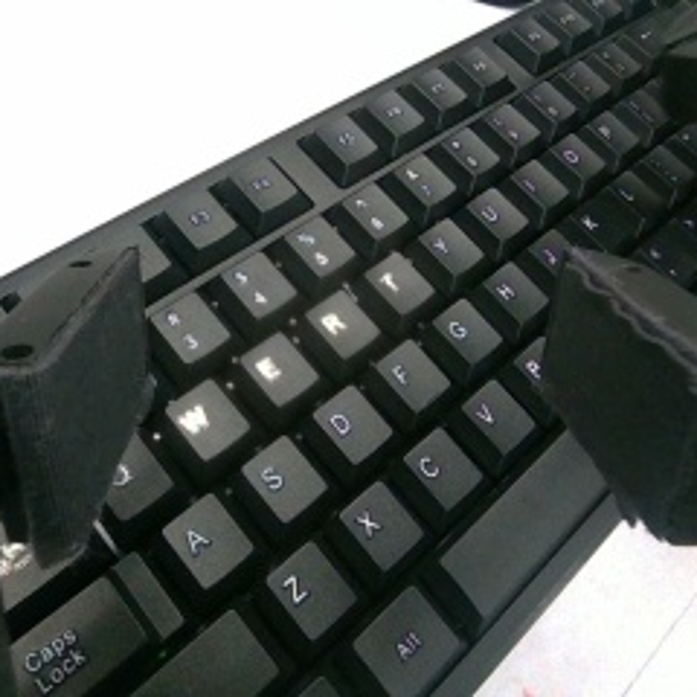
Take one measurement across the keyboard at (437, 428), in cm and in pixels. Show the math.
Actual size ≈ 13.0 cm
Endpoints: (283, 131), (533, 613)
Apparent size = sqrt((533 - 283)^2 + (613 - 131)^2) = 543 px
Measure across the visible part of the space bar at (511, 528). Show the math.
Actual size ≈ 1.5 cm
Endpoints: (492, 509), (544, 559)
Apparent size = sqrt((544 - 492)^2 + (559 - 509)^2) = 72 px
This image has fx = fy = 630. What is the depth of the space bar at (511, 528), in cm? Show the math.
Distance = focal length * actual size / apparent size = 630 * 1.5 / 72 = 13.1 cm
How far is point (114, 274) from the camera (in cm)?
9.6
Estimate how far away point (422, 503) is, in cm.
13.1
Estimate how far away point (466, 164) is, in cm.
17.1
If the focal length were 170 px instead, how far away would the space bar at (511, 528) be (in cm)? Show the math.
Distance = focal length * actual size / apparent size = 170 * 1.5 / 72 = 3.5 cm
